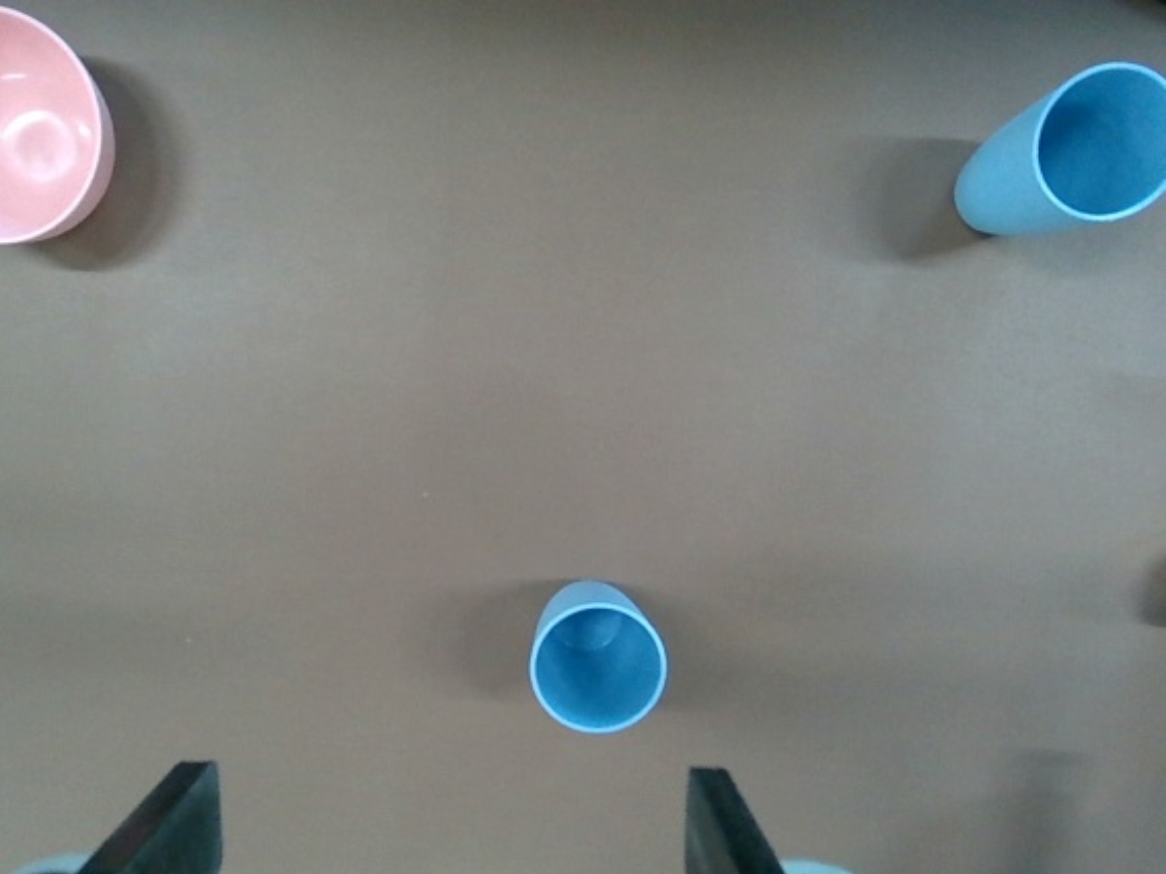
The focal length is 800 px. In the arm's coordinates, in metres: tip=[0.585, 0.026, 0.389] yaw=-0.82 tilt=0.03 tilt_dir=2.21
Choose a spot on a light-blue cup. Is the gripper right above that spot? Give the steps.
Light-blue cup: pixel (597, 657)
Where the gripper would land: (510, 520)
Gap right in the image ≈ 0.059 m
Gap up in the image ≈ -0.095 m
Image right, in the arm's axes = (cos(yaw), sin(yaw)) = (cos(-0.82), sin(-0.82)) = (0.682, -0.731)
Image up, in the arm's axes = (-sin(yaw), cos(yaw)) = (0.731, 0.682)
Move = gap right × image right + gap up × image up = 0.059 × (0.682, -0.731) + (-0.095) × (0.731, 0.682) = (-0.029, -0.108) m
Target = tip + move = (0.585, 0.026) + (-0.029, -0.108) = (0.556, -0.082) m
Length of the move = √((-0.029)² + (-0.108)²) = 0.112 m
Lined up (within 0.02 m)? 0.112 ≥ 0.02, so no
